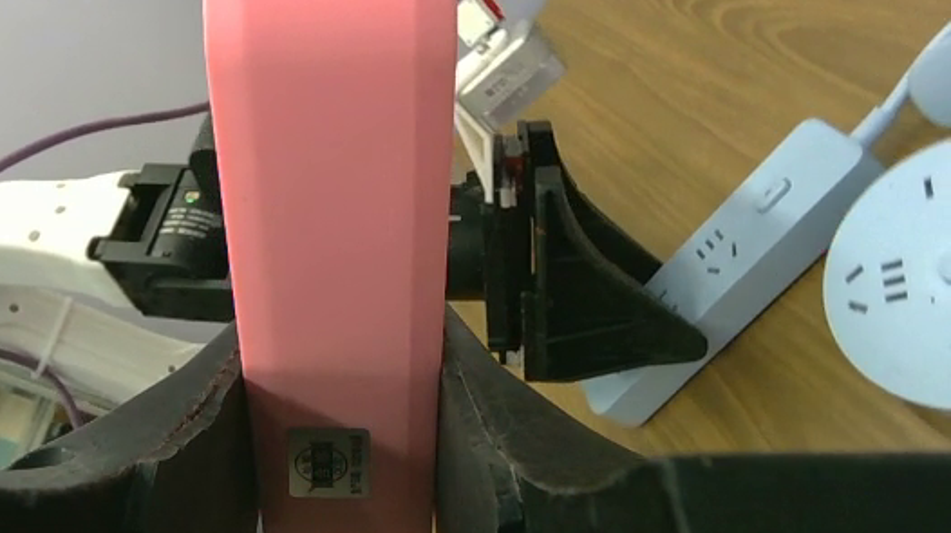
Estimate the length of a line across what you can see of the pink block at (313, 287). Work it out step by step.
Physical size: about 3.0 cm
Edge pixels: (234, 287), (443, 287)
Size in the image = 443 - 234 = 209 px
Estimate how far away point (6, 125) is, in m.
0.74
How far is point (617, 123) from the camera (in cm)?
50.3
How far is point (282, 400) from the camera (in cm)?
11.0
